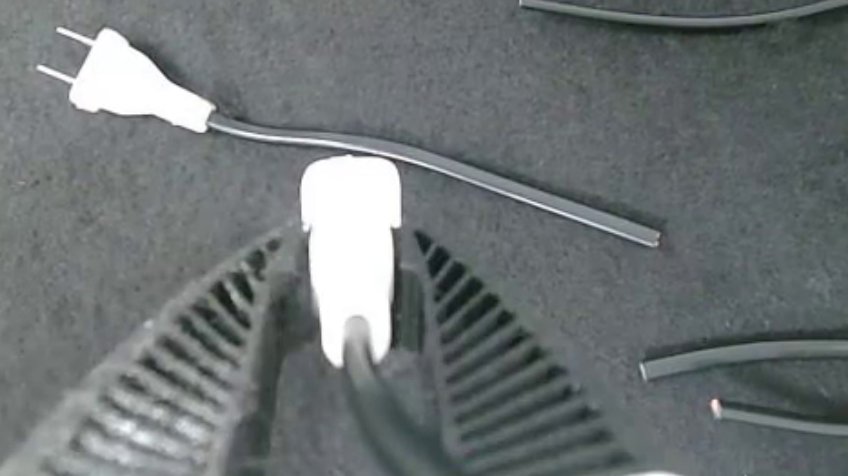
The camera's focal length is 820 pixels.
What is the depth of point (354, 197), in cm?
13.0
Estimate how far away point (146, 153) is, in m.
0.242
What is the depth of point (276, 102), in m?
0.235
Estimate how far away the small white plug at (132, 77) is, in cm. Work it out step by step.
True size ≈ 2.1 cm
Edge pixels: (107, 112), (148, 56)
Size in pixels = √((148 − 107)² + (112 − 56)²) = 69 px
Depth = focal length × true size ÷ size in pixels = 820 × 2.1 ÷ 69 = 25.0 cm
